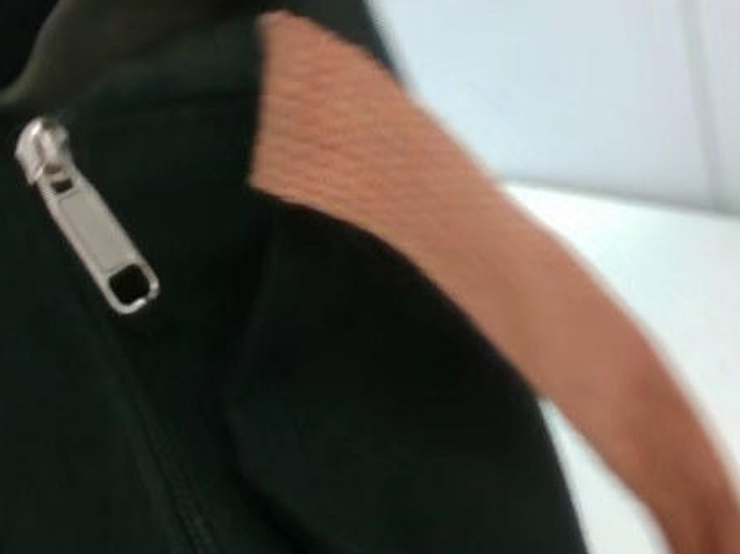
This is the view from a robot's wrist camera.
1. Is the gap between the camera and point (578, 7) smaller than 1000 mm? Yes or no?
Yes
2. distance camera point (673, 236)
695 mm
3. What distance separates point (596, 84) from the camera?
703 mm
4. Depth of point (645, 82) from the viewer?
670 mm
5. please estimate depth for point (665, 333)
603 mm
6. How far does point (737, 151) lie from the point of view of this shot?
640 mm
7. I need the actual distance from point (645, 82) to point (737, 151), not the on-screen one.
76 mm
